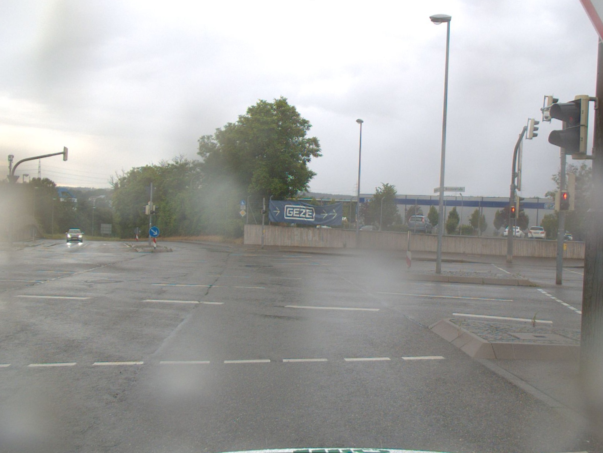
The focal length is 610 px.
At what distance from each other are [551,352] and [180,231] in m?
72.0

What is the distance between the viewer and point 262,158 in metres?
49.6

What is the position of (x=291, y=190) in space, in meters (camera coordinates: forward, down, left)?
(50.55, -2.88, 0.81)

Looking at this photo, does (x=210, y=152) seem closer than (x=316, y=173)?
No

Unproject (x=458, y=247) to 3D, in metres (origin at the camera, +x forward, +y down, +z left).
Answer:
(35.10, 1.14, -9.07)

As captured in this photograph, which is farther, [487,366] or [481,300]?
[481,300]

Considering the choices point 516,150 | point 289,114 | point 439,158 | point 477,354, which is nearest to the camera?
point 477,354

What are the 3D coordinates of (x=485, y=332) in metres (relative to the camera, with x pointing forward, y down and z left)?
(8.14, 1.35, -2.46)

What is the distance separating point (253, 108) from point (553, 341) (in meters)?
43.5

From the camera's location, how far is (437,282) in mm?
17399

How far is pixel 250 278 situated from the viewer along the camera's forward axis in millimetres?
17815

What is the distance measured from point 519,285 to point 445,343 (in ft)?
34.1

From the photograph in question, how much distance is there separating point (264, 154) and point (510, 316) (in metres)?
44.3

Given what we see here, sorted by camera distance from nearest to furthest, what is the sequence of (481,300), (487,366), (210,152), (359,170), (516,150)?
(487,366) < (481,300) < (516,150) < (359,170) < (210,152)

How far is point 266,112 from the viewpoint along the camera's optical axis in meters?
48.4

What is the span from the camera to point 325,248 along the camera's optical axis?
129ft

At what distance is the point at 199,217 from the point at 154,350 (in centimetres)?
6379

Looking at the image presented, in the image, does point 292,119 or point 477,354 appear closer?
point 477,354

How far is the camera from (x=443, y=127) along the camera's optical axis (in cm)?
1978

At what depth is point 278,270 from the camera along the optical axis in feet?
70.5

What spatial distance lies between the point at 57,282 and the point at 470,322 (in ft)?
38.9

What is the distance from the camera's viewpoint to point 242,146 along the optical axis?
50.0m

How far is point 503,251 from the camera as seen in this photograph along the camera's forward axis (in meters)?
34.0
